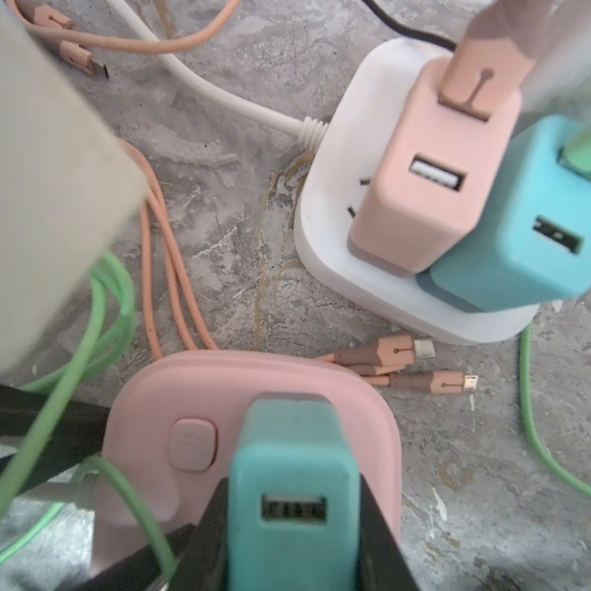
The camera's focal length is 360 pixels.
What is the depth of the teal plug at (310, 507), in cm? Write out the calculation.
Physical size ≈ 2.5 cm
Edges: (228, 506), (359, 509)
Apparent size = √((359 − 228)² + (509 − 506)²) = 131 px
Depth = focal length × physical size / apparent size = 360 × 2.5 / 131 = 6.9 cm
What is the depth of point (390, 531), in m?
0.072
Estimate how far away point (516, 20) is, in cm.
6.3
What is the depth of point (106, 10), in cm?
16.6
